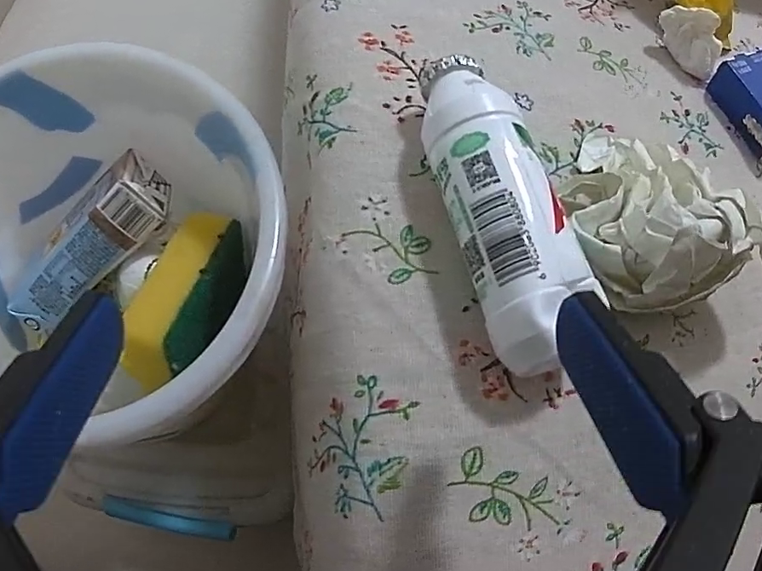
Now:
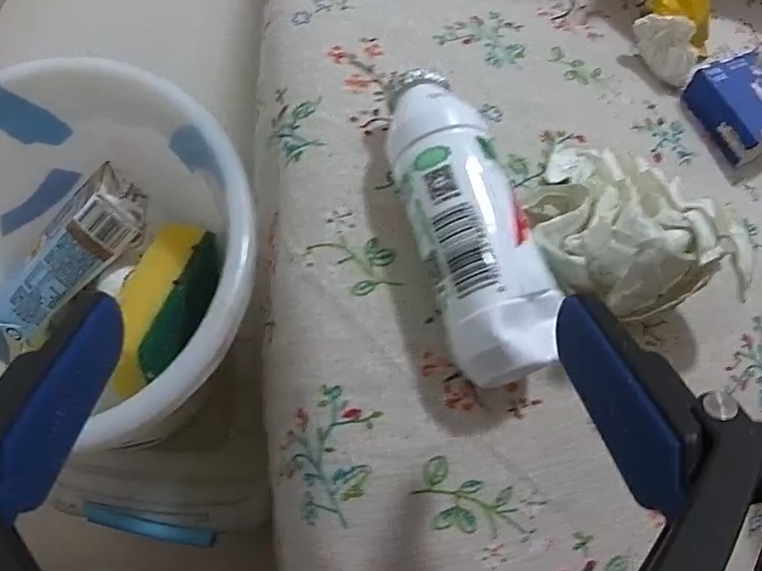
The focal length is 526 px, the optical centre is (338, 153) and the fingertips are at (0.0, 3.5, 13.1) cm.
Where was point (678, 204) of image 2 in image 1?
[710, 194]
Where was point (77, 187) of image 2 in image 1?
[98, 175]
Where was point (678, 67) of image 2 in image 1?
[703, 59]
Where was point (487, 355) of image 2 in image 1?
[528, 344]
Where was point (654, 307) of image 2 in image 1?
[686, 297]
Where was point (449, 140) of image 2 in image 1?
[487, 126]
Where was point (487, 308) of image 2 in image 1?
[529, 295]
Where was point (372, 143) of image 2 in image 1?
[406, 130]
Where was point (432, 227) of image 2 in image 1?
[471, 214]
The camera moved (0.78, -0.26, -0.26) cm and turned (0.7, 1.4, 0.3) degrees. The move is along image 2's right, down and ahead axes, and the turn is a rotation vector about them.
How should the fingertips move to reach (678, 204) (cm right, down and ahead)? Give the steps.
In image 1: (710, 194)
Lens distortion: too large to triangulate
Depth by eye ≈ 15.8 cm
Right of the camera ≈ 12.1 cm
Down from the camera ≈ 1.8 cm
Offset = (right, down, depth) − fingertips = (12.1, 1.8, 15.8) − (0.0, 3.5, 13.1) = (12.1, -1.7, 2.7) cm
If I closed now, would that point be between the fingertips? no
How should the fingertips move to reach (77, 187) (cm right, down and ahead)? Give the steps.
In image 1: (98, 175)
Lens distortion: too large to triangulate
Depth by eye ≈ 29.7 cm
Right of the camera ≈ -16.2 cm
Down from the camera ≈ 2.1 cm
Offset = (right, down, depth) − fingertips = (-16.2, 2.1, 29.7) − (0.0, 3.5, 13.1) = (-16.2, -1.4, 16.6) cm
If I closed now, would that point be between the fingertips? no
